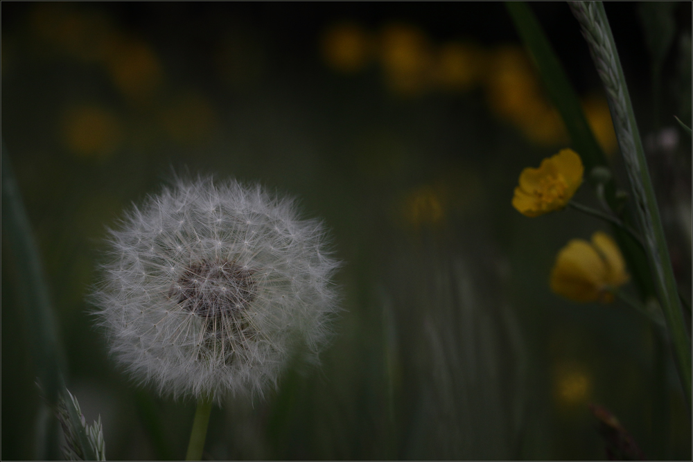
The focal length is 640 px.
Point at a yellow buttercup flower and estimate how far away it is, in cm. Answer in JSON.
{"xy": [589, 269], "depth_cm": 13.8}
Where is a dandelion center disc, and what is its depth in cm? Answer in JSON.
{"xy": [215, 289], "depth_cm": 11.5}
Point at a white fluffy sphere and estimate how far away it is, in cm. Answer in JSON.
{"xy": [215, 288], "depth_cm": 11.4}
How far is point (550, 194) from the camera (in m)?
0.12
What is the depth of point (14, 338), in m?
0.15
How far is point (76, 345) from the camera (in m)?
0.17
